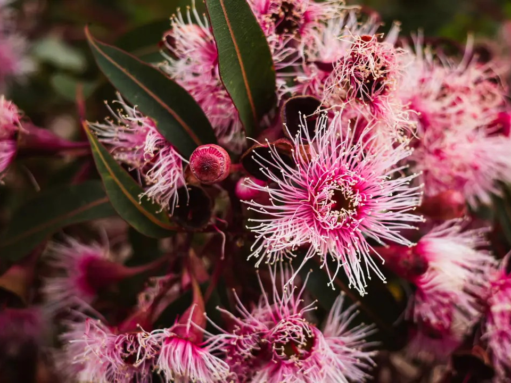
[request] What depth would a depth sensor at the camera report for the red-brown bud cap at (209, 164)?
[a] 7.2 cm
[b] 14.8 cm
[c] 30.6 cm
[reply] [b] 14.8 cm
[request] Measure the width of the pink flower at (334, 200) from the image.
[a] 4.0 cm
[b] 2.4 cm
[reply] [a] 4.0 cm
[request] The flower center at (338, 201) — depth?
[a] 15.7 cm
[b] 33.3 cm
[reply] [a] 15.7 cm
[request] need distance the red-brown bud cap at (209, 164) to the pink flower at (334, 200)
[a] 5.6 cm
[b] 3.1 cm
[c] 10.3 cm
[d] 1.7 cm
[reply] [b] 3.1 cm
